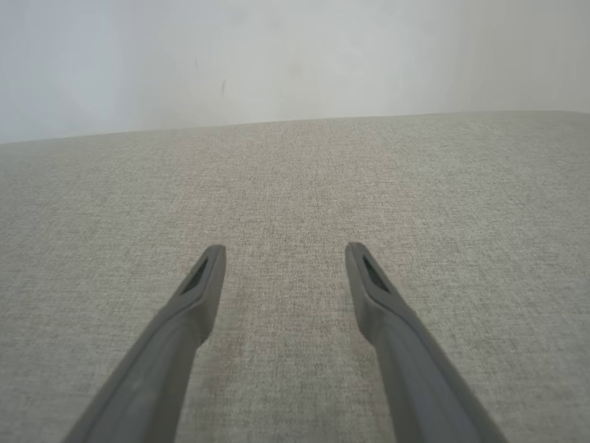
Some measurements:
Q1. How far does the camera sit from pixel (571, 203)?
[a] 26.3 cm
[b] 17.3 cm
[c] 11.3 cm
A1. [b] 17.3 cm

Q2. Does pixel (396, 311) appear closer to the camera than pixel (286, 112) in this picture?
[a] No
[b] Yes
A2. [b] Yes

Q3. Give me the depth of pixel (40, 128).
[a] 51.3 cm
[b] 109.7 cm
[c] 234.5 cm
A3. [a] 51.3 cm

Q4. Estimate the distance between the camera and pixel (410, 228).
[a] 30.0 cm
[b] 15.9 cm
A4. [b] 15.9 cm

Q5. which of pixel (171, 58) and pixel (109, 151) does the camera see from farther away
[a] pixel (171, 58)
[b] pixel (109, 151)
A5. [a] pixel (171, 58)

Q6. How far is pixel (571, 203) to pixel (40, 128)?
[a] 111.2 cm
[b] 69.9 cm
[c] 176.8 cm
A6. [b] 69.9 cm

Q7. I'd like to know the distance between pixel (410, 228) and pixel (396, 311).
[a] 35.4 cm
[b] 17.7 cm
[c] 8.8 cm
A7. [c] 8.8 cm

